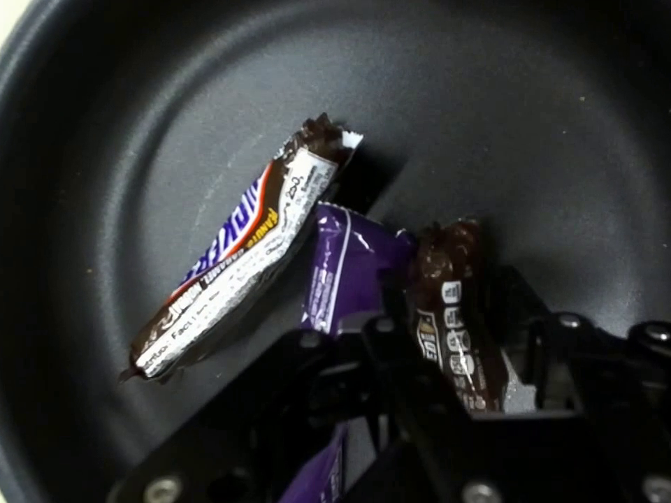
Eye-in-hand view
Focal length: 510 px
Prompt: What's the biggest dimension of the Snickers near (246, 258)?
Response: 12.4 centimeters.

Prompt: check: width of the Snickers near (246, 258) < 1 centimeter?
Response: Nope.

Prompt: what depth is the purple bar near (350, 265) at
Response: 17.3 centimeters.

Prompt: Please tell me the depth of the pan near (462, 105) as seen from the camera.
Response: 19.6 centimeters.

Prompt: Compute the depth of the Snickers near (246, 258) in camera coordinates.
Response: 19.0 centimeters.

